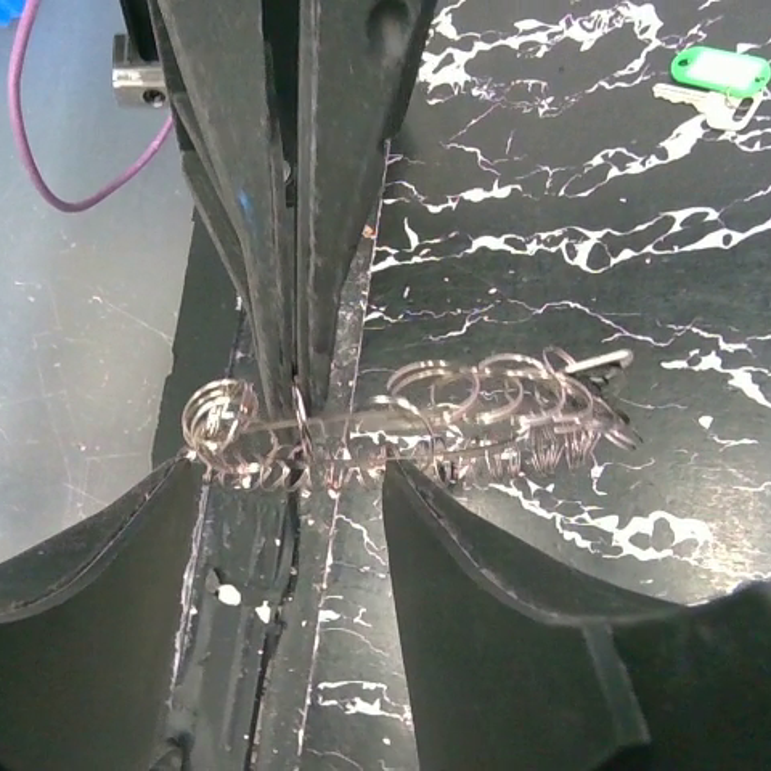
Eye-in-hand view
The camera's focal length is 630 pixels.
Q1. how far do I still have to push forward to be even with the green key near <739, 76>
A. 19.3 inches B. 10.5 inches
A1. B. 10.5 inches

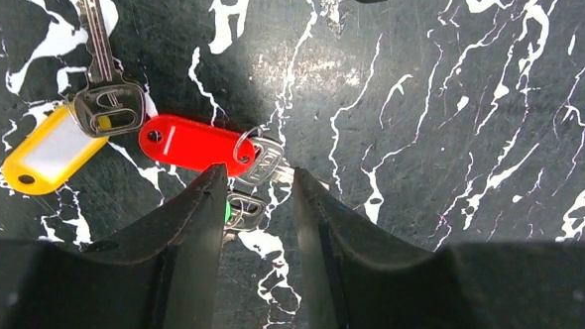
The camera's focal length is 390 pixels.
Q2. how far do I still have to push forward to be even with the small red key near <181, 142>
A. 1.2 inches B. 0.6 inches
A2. B. 0.6 inches

